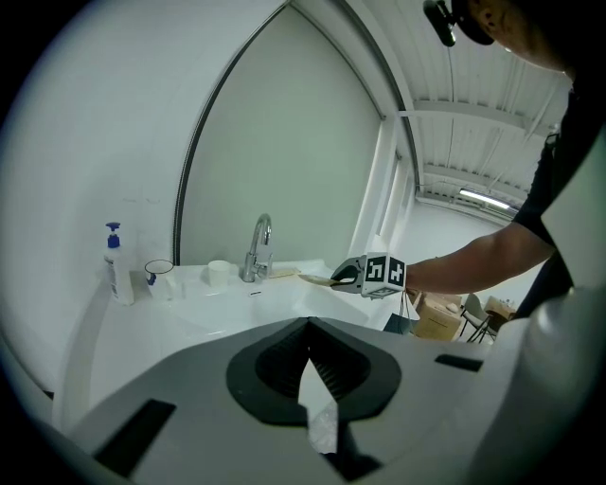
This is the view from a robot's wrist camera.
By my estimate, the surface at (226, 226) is 0.61 m from the camera.
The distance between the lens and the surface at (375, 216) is 1.47 m.
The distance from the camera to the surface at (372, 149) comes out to 1.36 m.
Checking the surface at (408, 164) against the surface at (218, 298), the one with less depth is the surface at (218, 298).
